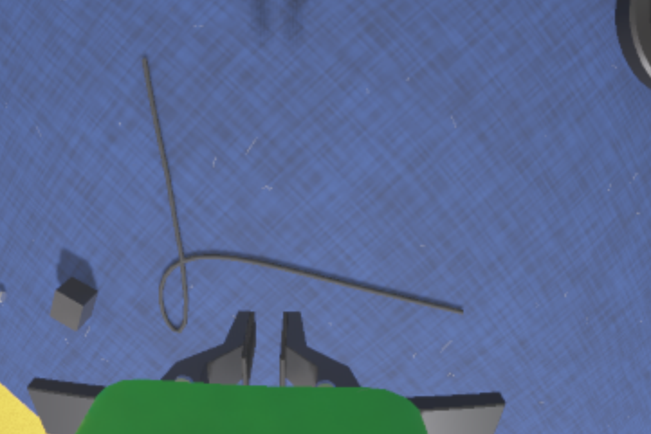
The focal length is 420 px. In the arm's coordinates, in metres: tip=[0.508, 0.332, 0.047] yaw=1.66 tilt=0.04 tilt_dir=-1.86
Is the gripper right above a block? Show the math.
Block: at (73, 303)
Spot straight below the gripper: (290, 230)
Error right in the image ≈ -0.152 m
Error up in the image ≈ -0.048 m
Image right, in the arm's axes = (cos(yaw), sin(yaw)) = (cos(1.66), sin(1.66)) = (-0.089, 0.996)
Image up, in the arm's axes = (-sin(yaw), cos(yaw)) = (-0.996, -0.089)
Move = error right × image right + error up × image up = -0.152 × (-0.089, 0.996) + (-0.048) × (-0.996, -0.089) = (0.061, -0.147) m
Goal = tip + move = (0.508, 0.332) + (0.061, -0.147) = (0.569, 0.185) m
Distance to move = √(0.061² + (-0.147)²) = 0.159 m
Lined up (within 0.02 m)? 0.159 ≥ 0.02, so no
